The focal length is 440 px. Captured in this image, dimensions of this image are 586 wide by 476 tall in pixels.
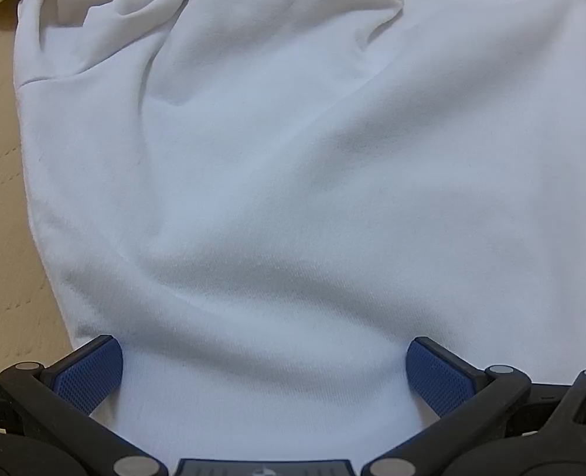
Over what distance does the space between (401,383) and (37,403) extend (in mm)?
110

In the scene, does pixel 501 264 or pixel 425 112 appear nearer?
pixel 501 264

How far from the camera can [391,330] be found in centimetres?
14.5

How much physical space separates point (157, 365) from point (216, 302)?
0.029 metres

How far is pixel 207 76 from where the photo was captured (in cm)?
20.2

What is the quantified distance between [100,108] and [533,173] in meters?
0.203

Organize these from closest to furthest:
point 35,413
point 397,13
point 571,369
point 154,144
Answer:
1. point 35,413
2. point 571,369
3. point 154,144
4. point 397,13

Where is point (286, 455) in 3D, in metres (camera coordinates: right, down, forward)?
(-0.001, 0.067, 0.122)

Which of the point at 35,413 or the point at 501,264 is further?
the point at 501,264

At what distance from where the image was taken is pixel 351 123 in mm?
175

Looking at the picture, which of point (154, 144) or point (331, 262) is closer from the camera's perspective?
point (331, 262)

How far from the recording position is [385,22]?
0.235m

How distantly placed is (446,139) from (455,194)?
0.030 meters

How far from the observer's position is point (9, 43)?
0.237m

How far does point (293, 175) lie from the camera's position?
0.162 m

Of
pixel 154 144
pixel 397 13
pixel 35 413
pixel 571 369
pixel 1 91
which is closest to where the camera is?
pixel 35 413

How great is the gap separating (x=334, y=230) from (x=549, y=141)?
13.0 centimetres

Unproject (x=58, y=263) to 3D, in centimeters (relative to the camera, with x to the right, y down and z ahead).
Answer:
(-8.1, 0.9, 13.5)

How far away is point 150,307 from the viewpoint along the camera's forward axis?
134 mm

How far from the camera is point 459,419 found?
7.5cm

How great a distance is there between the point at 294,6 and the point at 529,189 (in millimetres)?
159

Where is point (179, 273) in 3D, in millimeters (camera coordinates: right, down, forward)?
(-38, 12, 143)

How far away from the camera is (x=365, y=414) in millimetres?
132
